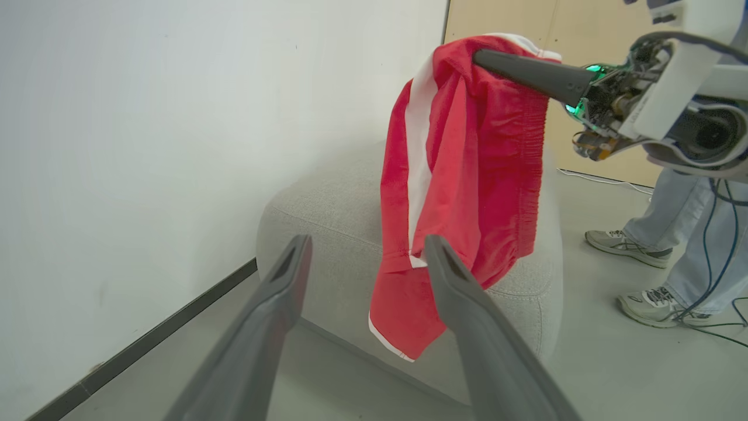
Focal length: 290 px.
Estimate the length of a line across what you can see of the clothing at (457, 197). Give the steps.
Real span ≈ 13.2 cm
Opposite edges: (380, 186), (538, 209)
Span in the image = √((538 - 380)² + (209 - 186)²) = 160 px
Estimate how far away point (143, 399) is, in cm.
50.4
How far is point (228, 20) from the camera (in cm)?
54.7
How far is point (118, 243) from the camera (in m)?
0.49
